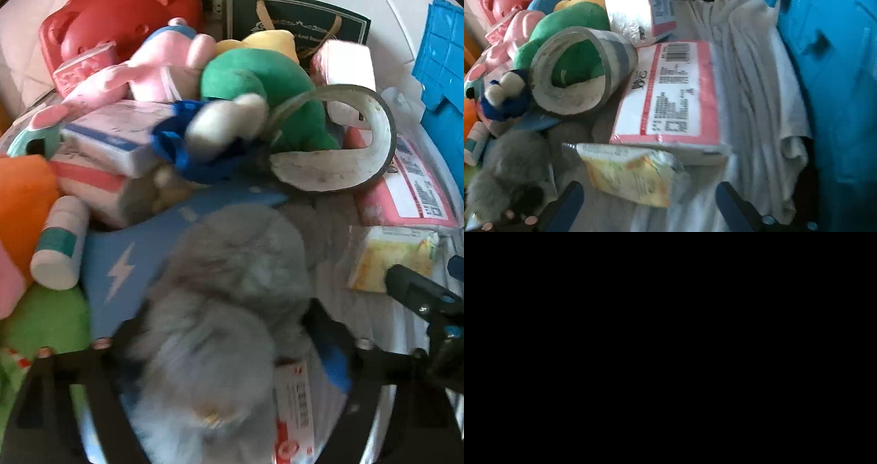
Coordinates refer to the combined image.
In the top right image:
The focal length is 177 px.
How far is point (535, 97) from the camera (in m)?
0.13
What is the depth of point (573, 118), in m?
0.14
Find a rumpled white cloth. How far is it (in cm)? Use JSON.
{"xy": [753, 98], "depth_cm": 15.7}
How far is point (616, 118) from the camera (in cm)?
13.1
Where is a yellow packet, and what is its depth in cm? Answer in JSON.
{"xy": [631, 173], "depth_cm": 12.1}
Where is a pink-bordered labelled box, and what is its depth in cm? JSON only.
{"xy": [676, 93], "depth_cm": 12.8}
